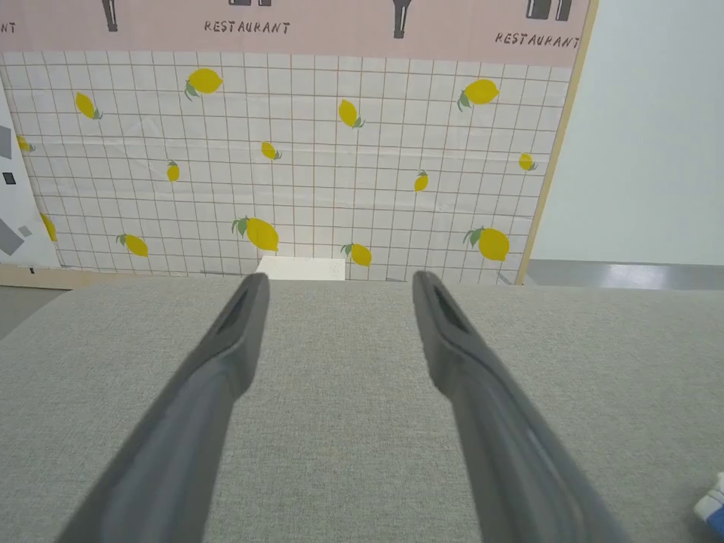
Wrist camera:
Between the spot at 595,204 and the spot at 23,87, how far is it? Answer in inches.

60 inches

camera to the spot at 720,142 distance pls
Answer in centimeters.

106 centimeters

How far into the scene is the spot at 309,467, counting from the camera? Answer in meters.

0.24 meters

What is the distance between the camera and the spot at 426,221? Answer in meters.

0.93 meters

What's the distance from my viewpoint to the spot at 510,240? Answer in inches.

38 inches

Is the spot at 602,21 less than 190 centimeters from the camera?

yes

